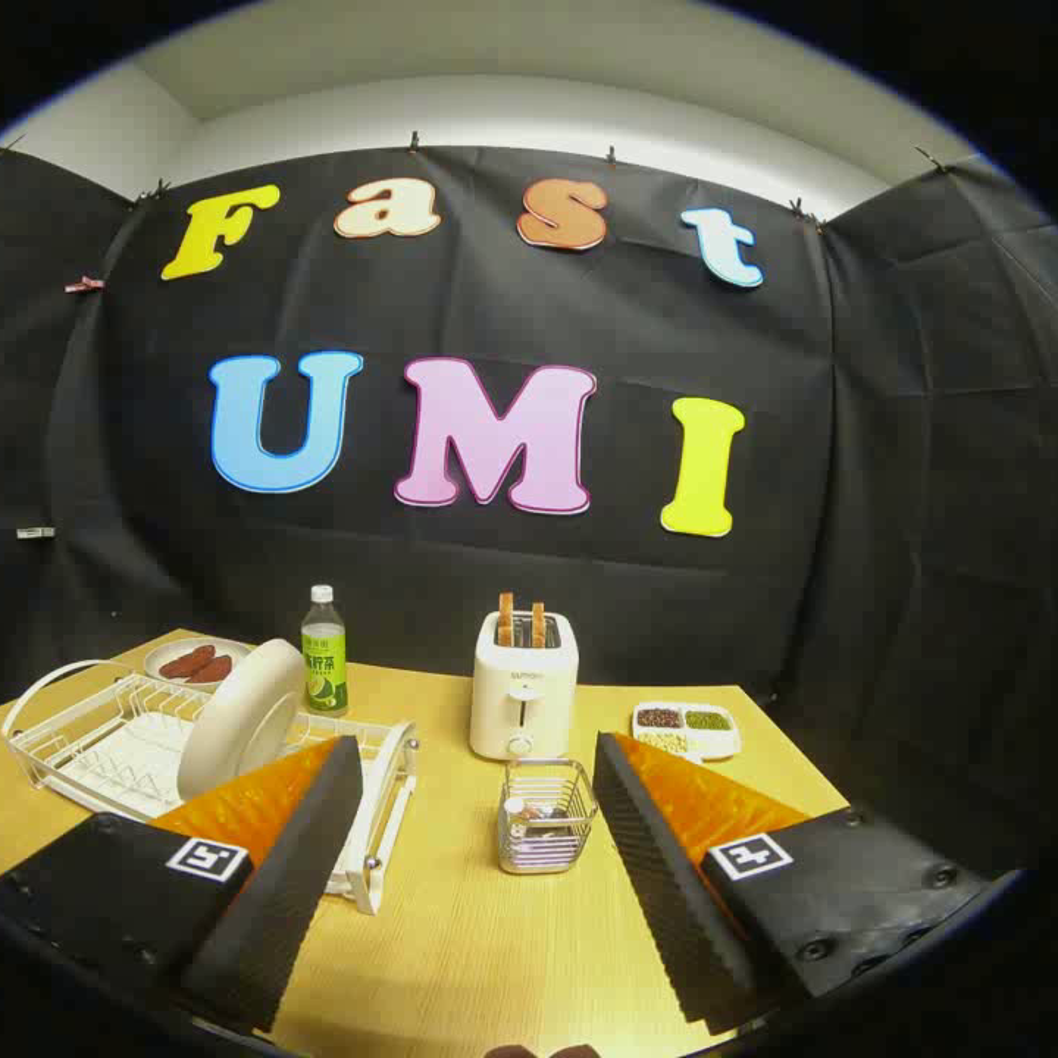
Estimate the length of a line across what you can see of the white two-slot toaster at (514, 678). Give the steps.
Physical span: about 11.8 cm
Opposite edges: (472, 675), (576, 684)
Span in pixels = sqrt((576 - 472)^2 + (684 - 675)^2) = 104 px
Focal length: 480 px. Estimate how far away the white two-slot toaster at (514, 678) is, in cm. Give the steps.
Depth = focal length * physical span / span in pixels = 480 * 11.8 / 104 = 54.5 cm
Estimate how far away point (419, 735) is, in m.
0.598
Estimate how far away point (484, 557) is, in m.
0.868
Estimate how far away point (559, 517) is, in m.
0.868
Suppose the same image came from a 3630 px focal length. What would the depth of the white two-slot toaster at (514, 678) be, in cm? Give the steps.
Depth = focal length * physical span / span in pixels = 3630 * 11.8 / 104 = 411.9 cm
